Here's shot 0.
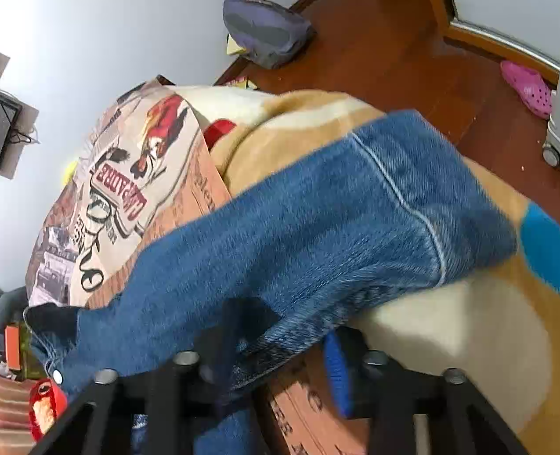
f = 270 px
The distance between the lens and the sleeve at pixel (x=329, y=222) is 12 cm.
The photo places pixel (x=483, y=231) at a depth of 9 cm.
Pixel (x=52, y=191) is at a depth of 109 cm.
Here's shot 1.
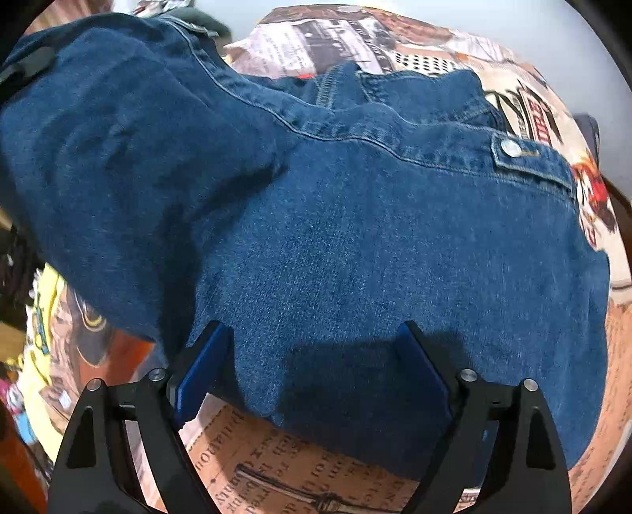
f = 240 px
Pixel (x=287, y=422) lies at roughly 10 cm from the camera.
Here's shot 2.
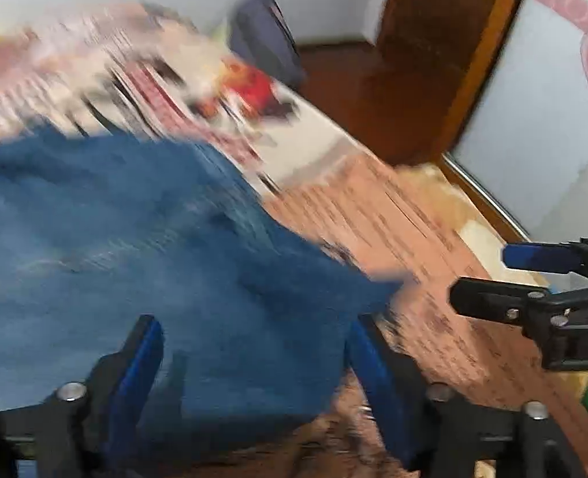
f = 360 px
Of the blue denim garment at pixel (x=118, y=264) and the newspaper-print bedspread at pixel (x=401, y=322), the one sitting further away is the newspaper-print bedspread.
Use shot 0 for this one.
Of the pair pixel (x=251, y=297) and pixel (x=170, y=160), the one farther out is pixel (x=170, y=160).
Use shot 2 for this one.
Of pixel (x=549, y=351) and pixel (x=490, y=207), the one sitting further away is pixel (x=490, y=207).
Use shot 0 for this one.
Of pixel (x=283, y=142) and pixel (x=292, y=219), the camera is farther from pixel (x=283, y=142).
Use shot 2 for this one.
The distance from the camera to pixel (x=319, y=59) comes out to 170 cm.
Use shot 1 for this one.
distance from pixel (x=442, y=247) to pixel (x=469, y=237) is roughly 2 cm
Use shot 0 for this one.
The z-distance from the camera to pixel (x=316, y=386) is 11 cm.
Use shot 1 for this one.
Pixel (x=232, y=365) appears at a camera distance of 11 cm.
